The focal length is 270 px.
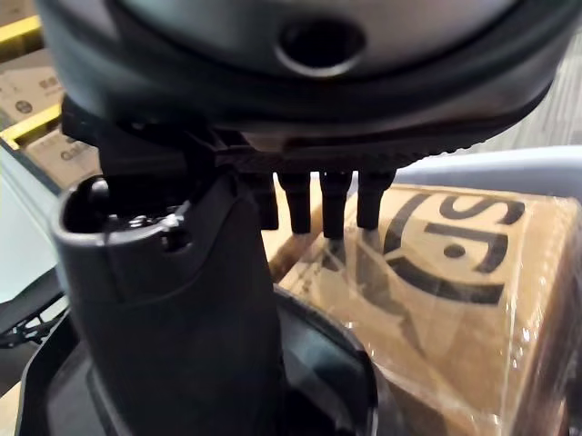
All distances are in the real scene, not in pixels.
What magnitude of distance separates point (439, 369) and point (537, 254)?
0.062 metres

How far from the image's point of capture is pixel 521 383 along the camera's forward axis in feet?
0.288

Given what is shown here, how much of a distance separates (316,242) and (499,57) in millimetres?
122

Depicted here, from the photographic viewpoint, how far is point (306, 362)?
3.78 inches

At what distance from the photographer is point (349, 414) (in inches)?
3.28

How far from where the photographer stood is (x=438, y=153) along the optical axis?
0.067 metres

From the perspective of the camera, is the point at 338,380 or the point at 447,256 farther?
the point at 447,256

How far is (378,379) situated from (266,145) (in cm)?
7.7

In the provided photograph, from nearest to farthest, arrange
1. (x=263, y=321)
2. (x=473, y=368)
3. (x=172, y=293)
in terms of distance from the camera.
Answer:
(x=172, y=293), (x=263, y=321), (x=473, y=368)

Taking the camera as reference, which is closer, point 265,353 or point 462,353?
point 265,353

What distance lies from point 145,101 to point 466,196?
0.150 metres

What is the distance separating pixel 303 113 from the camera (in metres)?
0.049

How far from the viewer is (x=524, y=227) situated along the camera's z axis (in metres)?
0.121

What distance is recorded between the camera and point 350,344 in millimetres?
92

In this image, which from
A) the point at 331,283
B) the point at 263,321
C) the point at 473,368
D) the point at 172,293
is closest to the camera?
the point at 172,293

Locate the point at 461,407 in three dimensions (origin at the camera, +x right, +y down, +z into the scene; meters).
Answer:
(0.054, 0.061, 0.090)

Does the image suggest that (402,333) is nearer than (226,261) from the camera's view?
No

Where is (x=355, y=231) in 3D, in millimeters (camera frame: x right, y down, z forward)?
(33, 5, 154)

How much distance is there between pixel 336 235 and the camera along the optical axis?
152 mm

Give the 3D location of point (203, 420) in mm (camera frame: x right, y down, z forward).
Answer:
(-21, 44, 62)

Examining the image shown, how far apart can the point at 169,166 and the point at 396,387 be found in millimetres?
104

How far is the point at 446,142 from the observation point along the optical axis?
0.063 meters
